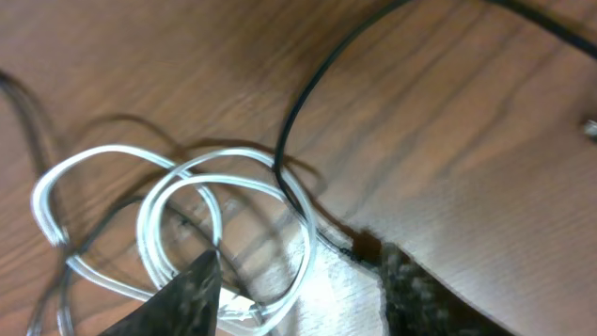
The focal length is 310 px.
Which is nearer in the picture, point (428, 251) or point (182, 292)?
point (182, 292)

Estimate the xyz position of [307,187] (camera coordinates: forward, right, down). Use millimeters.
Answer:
(173, 5, 11)

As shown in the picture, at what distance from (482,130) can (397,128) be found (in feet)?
0.138

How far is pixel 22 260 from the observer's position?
0.212 m

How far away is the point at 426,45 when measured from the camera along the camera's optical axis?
148 mm

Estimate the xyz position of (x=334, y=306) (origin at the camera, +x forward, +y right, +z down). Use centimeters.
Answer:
(19.0, 2.2, 8.6)

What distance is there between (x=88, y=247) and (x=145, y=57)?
0.132 m

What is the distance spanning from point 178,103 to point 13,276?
0.609 ft

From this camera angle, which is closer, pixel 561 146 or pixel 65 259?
pixel 561 146

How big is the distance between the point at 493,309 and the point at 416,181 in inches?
3.60

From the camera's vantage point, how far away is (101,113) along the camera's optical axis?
0.177m

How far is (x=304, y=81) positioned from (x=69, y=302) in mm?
228

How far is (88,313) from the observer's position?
0.217 m

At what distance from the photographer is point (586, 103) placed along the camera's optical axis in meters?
0.146

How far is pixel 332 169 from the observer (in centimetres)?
16.9

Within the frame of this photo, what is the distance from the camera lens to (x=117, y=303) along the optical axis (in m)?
0.211

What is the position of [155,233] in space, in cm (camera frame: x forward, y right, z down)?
(19.3, -9.1, 4.2)

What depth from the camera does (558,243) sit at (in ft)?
0.537

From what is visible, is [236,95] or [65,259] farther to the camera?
[65,259]

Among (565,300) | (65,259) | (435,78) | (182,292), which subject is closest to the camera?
(182,292)

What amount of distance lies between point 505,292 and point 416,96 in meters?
0.124

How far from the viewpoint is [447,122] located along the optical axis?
0.155 m

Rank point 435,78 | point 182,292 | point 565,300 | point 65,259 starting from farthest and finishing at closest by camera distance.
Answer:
point 65,259 → point 565,300 → point 435,78 → point 182,292
